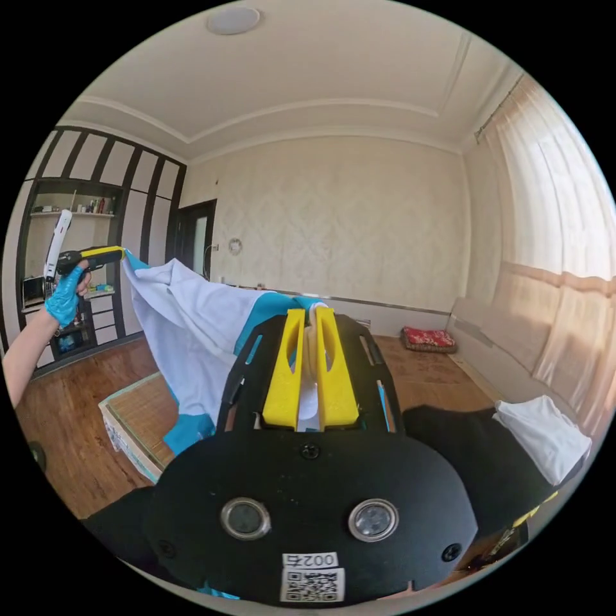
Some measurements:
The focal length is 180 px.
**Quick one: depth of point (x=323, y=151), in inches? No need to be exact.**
76 inches

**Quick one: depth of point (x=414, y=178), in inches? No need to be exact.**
68 inches

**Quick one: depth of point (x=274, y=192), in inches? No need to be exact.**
86 inches

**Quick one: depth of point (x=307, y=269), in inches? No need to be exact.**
88 inches

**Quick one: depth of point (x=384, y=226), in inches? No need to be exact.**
77 inches

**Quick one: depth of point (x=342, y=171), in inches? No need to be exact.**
76 inches

